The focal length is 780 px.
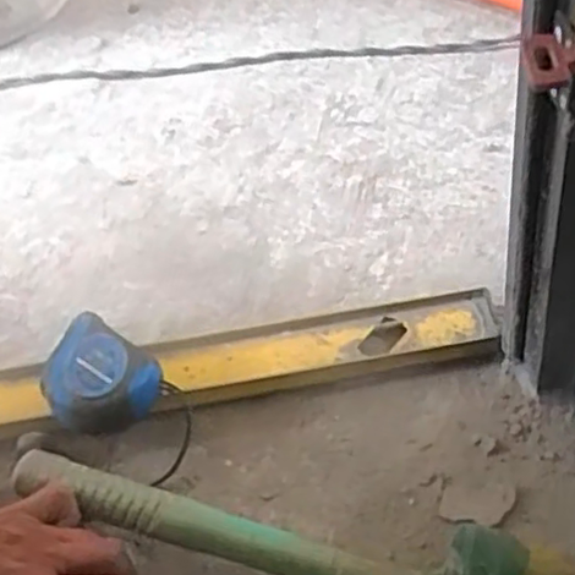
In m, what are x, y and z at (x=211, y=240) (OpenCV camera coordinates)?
(-0.064, -0.040, 0.735)

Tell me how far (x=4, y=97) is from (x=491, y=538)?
0.751 metres

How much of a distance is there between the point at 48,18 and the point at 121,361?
0.603 meters

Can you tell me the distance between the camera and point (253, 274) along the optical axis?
27.11 inches

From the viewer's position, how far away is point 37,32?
39.99 inches

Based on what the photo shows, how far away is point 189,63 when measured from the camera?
0.942 m

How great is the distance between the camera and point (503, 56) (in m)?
0.838

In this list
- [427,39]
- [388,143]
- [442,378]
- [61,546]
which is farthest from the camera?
[427,39]

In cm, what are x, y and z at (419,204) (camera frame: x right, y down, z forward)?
(12.2, -7.5, 71.0)

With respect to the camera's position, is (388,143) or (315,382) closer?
(315,382)

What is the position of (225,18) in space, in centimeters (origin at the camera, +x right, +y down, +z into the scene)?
(-6.5, -31.4, 97.8)

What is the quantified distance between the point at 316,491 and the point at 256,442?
0.193 ft

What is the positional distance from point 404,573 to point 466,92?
54.8 centimetres

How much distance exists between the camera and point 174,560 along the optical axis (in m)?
0.510

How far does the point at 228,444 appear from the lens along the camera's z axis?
22.16 inches

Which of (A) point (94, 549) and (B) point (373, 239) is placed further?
(B) point (373, 239)

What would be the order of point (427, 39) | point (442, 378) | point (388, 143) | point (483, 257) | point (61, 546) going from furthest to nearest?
point (427, 39) → point (388, 143) → point (483, 257) → point (442, 378) → point (61, 546)

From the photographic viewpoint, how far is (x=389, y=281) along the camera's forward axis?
653 mm

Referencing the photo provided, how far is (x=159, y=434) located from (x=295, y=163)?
1.061ft

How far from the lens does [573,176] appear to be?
38.2 centimetres

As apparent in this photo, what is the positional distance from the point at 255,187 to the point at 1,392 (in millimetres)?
293

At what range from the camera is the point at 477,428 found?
21.05 inches
